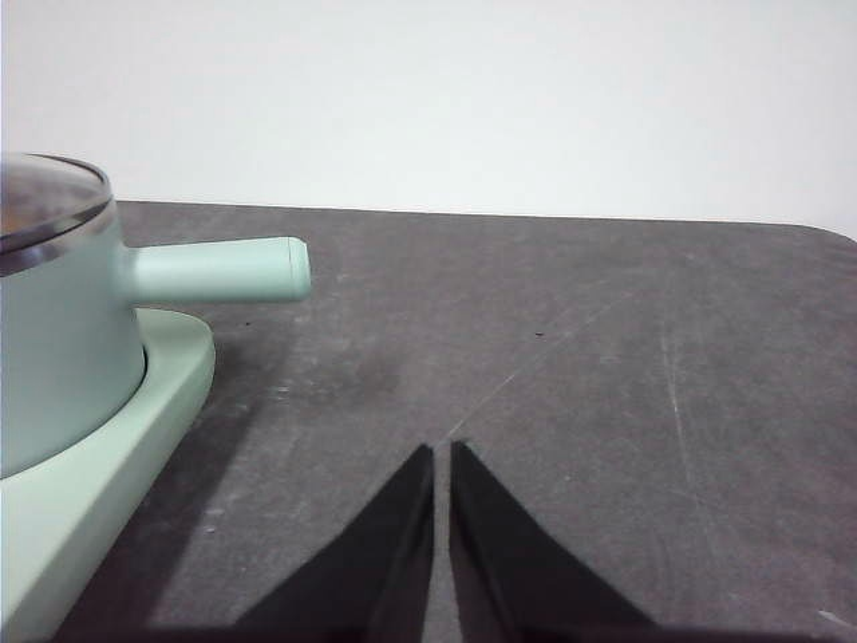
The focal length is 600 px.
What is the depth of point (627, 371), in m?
0.42
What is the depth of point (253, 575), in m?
0.27
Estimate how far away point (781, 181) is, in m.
0.70
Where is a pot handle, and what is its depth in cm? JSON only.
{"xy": [248, 268], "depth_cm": 27.8}
